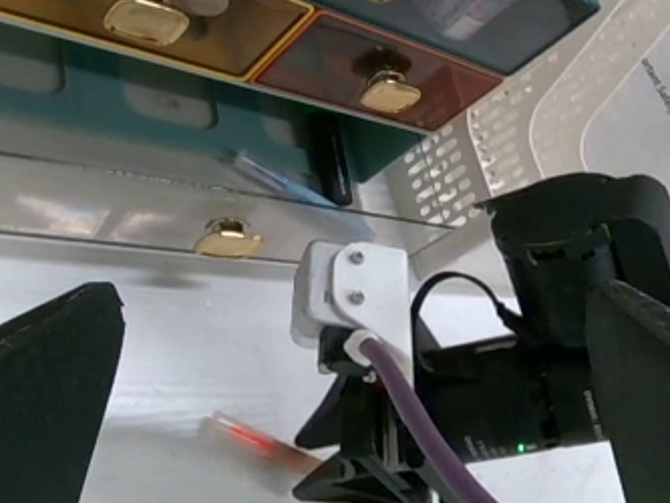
1. Guess how far the spot at (544, 220) is from the lens. Tell me briefly.
315mm.
2. Does the spot at (650, 5) fall at a range of less than 300mm from the camera? Yes or no?
No.
3. Compute the norm of the vector from the spot at (636, 137) to the spot at (192, 347). Tell me briefly.
Looks like 472mm.
4. So how far away from us is the spot at (170, 248) in this picture? Tell me briefly.
That's 477mm.
5. Which is closer to where the photo was taken from, the spot at (192, 347) or the spot at (636, 137)? Tell me briefly.
the spot at (192, 347)
6. How far are the spot at (544, 220) and the spot at (660, 423) from each other? Tell me briefly.
It comes to 215mm.
7. Nearer to camera: the spot at (660, 423), or the spot at (81, 312)? Tell me briefly.
That's the spot at (660, 423).
8. How far is the spot at (170, 248) located from the spot at (650, 5)? Tell me briefly.
Roughly 467mm.
